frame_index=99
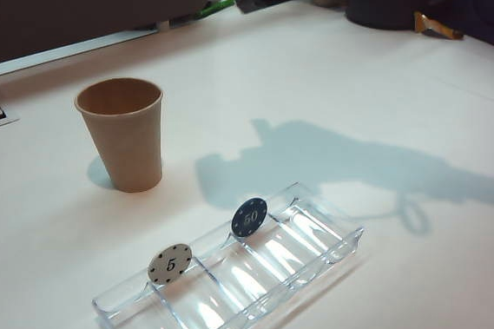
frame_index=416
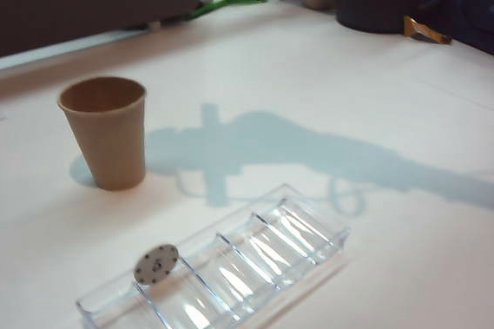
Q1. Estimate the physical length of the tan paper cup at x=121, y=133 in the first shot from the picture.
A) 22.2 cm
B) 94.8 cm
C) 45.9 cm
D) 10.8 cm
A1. D)

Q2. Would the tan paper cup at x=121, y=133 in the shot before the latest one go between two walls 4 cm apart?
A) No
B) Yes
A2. A)

